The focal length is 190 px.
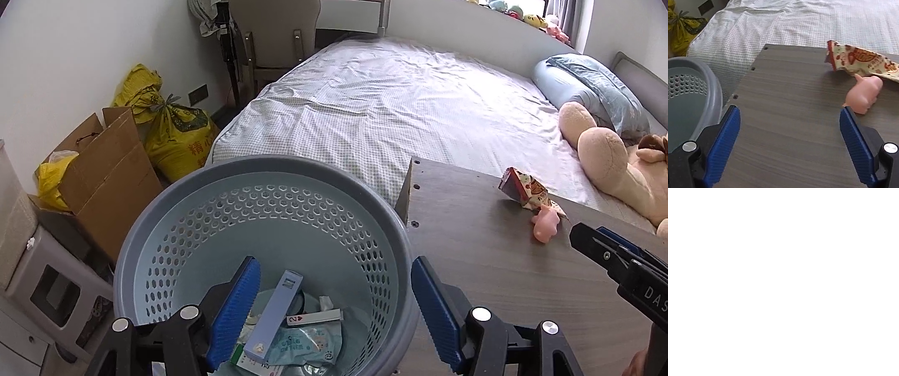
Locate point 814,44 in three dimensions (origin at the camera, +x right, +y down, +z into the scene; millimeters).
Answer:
(73, -115, 441)

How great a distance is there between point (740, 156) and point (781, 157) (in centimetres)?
4.9

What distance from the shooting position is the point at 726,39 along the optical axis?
53.8cm

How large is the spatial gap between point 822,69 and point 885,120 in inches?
4.52

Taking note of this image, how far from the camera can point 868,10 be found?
18.79 inches

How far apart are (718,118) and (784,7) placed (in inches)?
18.39

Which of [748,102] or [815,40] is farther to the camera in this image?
[815,40]

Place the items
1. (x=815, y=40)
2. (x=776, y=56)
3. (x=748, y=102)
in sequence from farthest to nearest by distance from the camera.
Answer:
(x=815, y=40) → (x=776, y=56) → (x=748, y=102)

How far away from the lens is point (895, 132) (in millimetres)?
185

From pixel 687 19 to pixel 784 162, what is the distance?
131.9 cm

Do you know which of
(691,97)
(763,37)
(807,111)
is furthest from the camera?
(763,37)

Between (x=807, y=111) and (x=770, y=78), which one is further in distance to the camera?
(x=770, y=78)

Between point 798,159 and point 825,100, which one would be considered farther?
point 825,100

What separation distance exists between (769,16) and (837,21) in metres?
0.221

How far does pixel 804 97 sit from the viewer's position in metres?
0.246

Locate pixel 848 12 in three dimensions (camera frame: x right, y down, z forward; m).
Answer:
(0.186, -0.228, 0.493)

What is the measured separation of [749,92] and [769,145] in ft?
0.292

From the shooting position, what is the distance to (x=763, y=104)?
10.06 inches

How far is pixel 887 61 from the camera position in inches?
8.86

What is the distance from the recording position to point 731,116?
10.6 centimetres

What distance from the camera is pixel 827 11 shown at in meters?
0.518

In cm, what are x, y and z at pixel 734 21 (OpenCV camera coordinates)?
(-16.9, -23.9, 60.3)

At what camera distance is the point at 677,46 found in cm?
121.2
